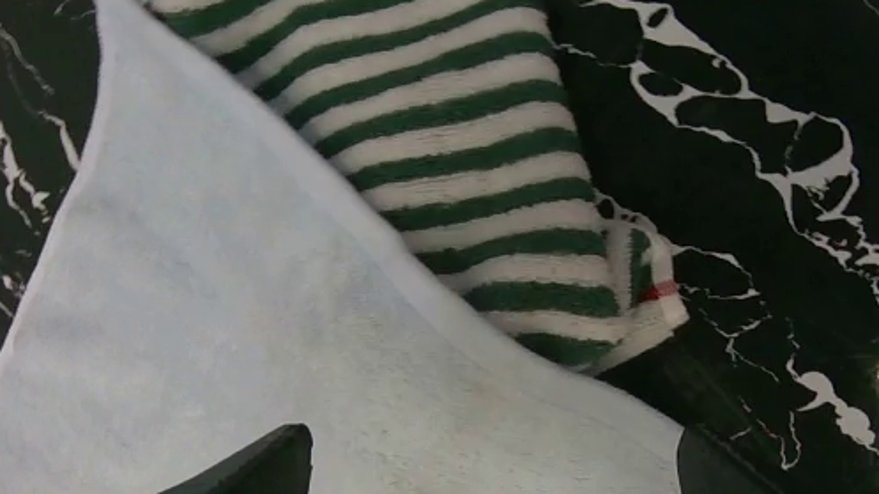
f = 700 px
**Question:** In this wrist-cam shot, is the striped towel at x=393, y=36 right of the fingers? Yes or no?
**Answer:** No

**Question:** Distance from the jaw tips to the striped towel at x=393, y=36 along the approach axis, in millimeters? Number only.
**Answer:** 149

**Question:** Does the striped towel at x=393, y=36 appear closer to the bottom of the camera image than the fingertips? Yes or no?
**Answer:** No

